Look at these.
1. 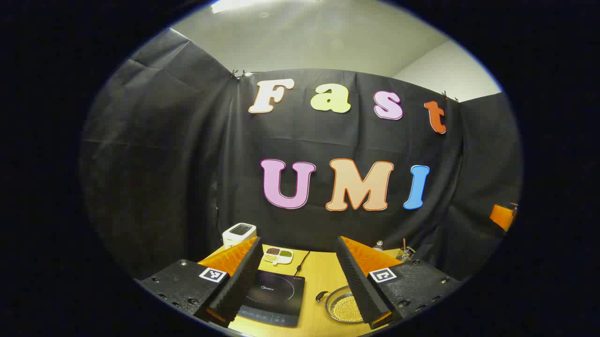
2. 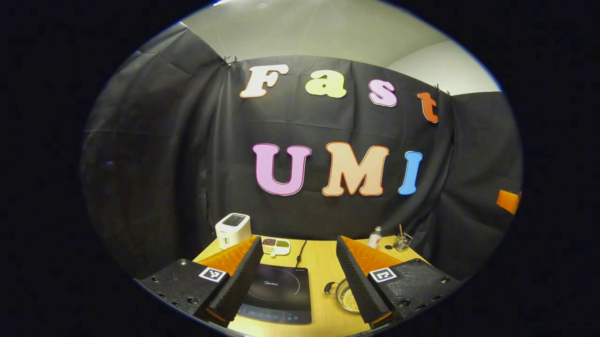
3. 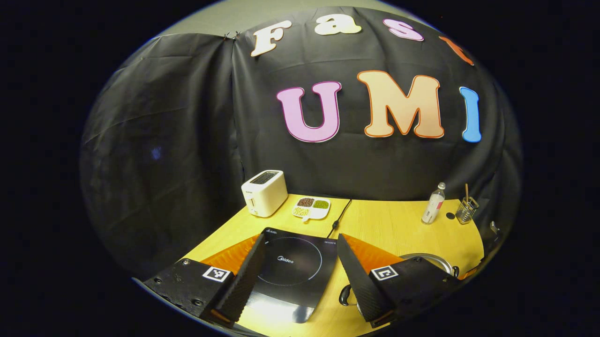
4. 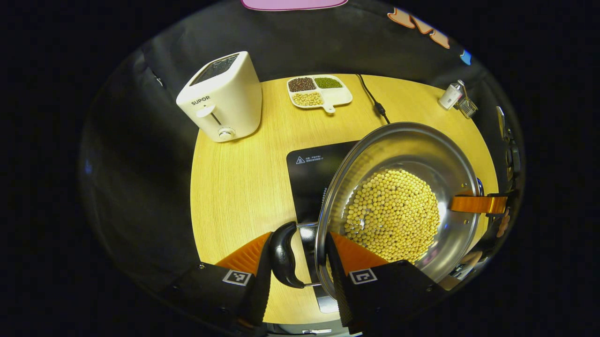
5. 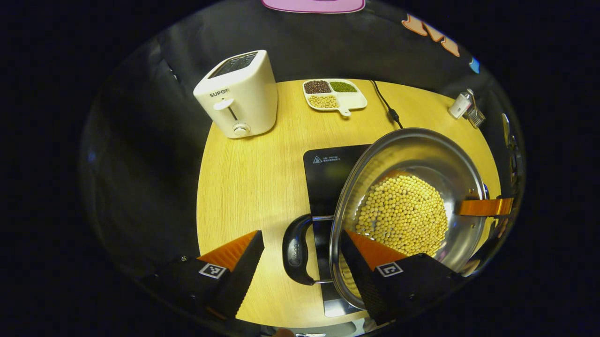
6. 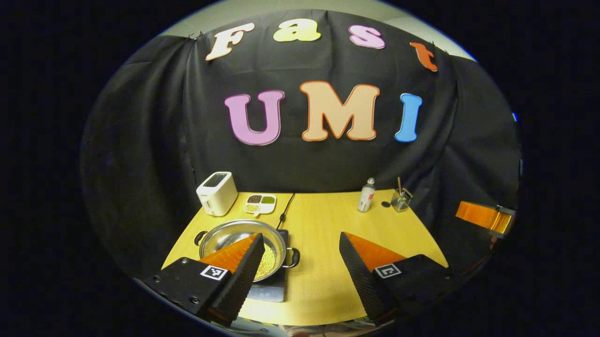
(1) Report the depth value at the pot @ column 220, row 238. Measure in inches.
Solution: ~14.9 inches
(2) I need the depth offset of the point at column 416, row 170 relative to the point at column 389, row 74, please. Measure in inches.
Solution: ~9.3 inches
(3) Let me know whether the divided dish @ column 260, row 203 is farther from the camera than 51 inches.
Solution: no
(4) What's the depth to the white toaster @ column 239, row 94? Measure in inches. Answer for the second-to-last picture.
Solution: ~7.5 inches
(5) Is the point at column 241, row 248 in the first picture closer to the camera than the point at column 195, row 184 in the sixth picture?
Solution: yes
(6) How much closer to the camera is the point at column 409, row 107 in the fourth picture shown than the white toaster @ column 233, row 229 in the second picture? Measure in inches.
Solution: 9.1 inches
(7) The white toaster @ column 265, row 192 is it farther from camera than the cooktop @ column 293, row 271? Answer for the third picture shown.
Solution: yes
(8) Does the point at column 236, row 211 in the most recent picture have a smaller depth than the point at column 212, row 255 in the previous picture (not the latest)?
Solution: no
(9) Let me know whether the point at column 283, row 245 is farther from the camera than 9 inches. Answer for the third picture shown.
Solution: yes
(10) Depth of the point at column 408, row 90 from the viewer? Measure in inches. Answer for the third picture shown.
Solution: ~14.1 inches
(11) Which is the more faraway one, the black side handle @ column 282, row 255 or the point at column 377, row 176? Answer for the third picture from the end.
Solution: the point at column 377, row 176
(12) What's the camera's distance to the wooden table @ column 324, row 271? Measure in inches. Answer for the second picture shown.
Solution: ~19.0 inches
